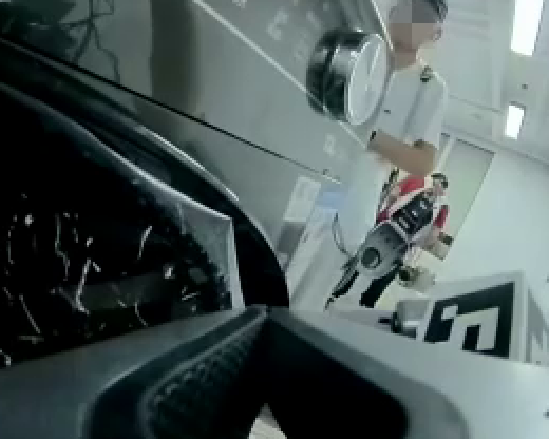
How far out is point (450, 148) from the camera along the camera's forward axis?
484.0 cm

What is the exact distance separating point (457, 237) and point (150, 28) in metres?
5.447

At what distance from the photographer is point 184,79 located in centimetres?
11.2

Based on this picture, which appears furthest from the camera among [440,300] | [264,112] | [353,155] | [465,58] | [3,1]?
[465,58]

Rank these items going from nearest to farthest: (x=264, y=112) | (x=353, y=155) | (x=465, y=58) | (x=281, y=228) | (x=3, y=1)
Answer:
(x=3, y=1) → (x=264, y=112) → (x=281, y=228) → (x=353, y=155) → (x=465, y=58)

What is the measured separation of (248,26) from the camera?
12.0 cm

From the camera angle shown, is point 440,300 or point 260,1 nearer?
point 260,1

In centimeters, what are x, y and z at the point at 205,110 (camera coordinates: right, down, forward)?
(-2.9, -4.6, 12.8)

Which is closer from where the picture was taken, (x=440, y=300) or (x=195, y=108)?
(x=195, y=108)

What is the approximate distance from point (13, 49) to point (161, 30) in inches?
1.96

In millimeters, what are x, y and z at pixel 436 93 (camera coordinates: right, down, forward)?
(512, -376, 886)

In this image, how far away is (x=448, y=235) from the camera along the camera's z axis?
475.8 cm

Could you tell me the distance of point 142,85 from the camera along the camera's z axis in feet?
0.334

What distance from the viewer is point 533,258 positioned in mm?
4144

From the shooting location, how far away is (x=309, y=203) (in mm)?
240

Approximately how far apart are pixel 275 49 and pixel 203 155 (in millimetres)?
63

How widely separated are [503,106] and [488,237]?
203.5cm

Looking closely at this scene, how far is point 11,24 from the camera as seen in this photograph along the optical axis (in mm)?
61

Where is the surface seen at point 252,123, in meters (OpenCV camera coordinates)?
(-0.011, -0.048, 0.153)

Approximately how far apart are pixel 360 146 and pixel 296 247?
108mm

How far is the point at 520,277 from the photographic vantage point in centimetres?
15.1

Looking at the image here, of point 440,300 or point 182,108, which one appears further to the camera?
point 440,300
